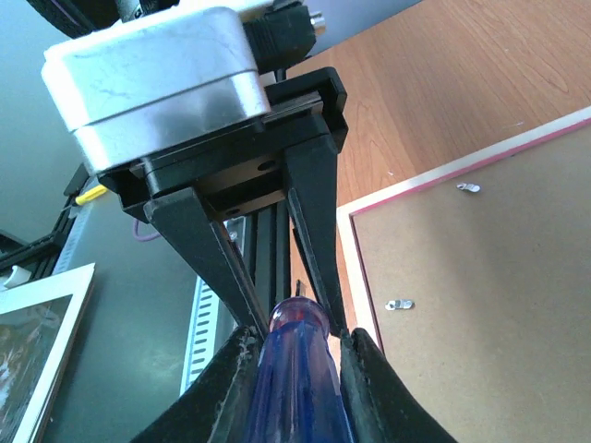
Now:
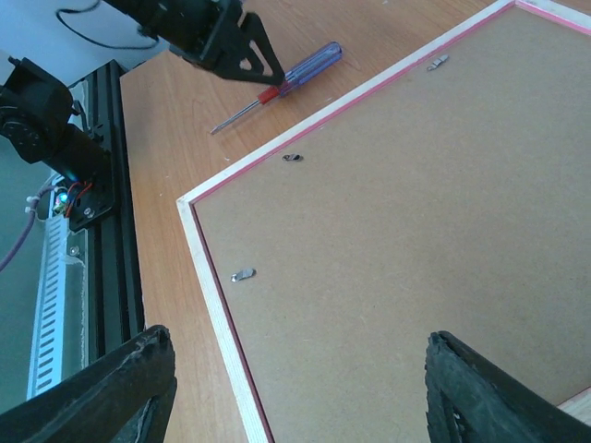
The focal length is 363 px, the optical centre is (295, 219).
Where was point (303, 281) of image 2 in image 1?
[469, 331]
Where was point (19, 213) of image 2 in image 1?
hidden
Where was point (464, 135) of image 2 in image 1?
out of view
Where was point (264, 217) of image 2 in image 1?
[429, 247]
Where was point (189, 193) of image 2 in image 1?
[350, 204]
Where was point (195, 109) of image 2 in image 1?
[360, 113]
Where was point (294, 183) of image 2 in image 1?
[468, 216]
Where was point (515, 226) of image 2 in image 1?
out of view
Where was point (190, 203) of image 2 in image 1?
[350, 215]
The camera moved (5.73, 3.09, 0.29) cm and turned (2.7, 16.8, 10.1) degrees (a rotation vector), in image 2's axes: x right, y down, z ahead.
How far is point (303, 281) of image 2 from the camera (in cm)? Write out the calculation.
Same point in image 1: (469, 331)
Lens distortion: small
Corrected for the turn = (469, 331) rotated by (-2.7, -16.8, -10.1) degrees = (370, 317)
Disparity in x = 370 − 303 = 67 px
Pixels from centre = 370 − 295 = 75 px
Depth = (focal length × move right − pixels from centre × move ahead) ÷ disparity = (363 × 5.73 − 75 × 0.29) ÷ 67 = (2079.99 − 21.75) ÷ 67 = 2058.24 ÷ 67 = 30.7 cm
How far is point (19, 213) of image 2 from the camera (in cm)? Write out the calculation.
Same point in image 1: hidden, so can't triangulate
Estimated depth ≈ 52.7 cm
